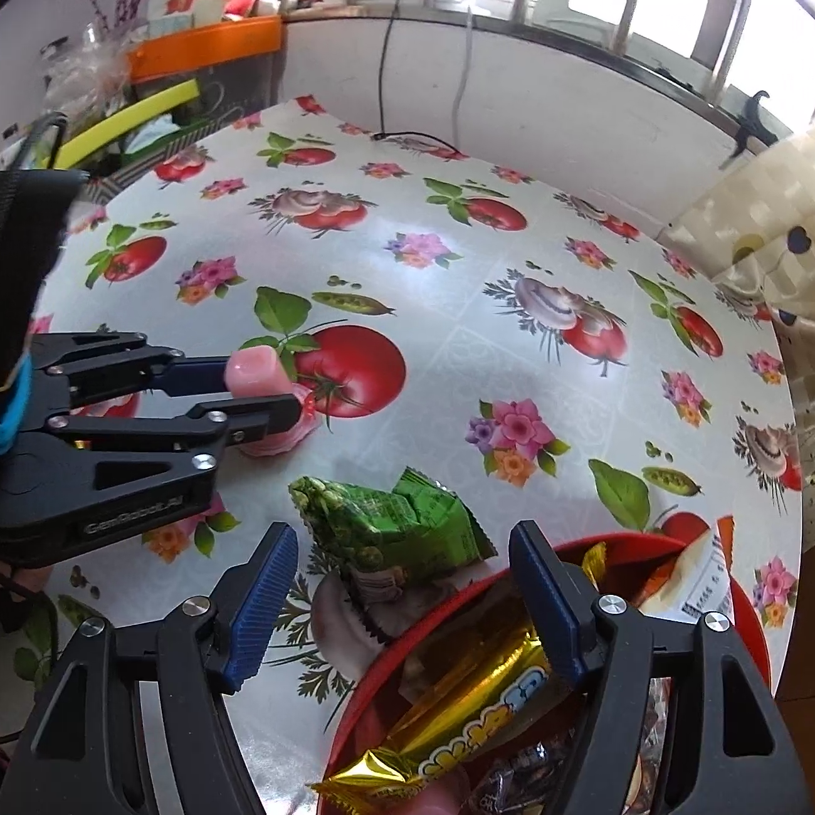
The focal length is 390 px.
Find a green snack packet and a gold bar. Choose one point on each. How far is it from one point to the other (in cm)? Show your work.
Green snack packet: at (397, 518), depth ≈ 13.6 cm
Gold bar: at (472, 709), depth ≈ 9.4 cm
Offset across the image ≈ 5.9 cm
Depth offset = 13.6 - 9.4 = 4.2 cm
Straight-line distance = √(offset across the image² + depth offset²) = √(5.9² + 4.2²) = 7.2 cm
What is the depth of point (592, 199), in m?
0.431
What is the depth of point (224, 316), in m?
0.234
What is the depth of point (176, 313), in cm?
23.3
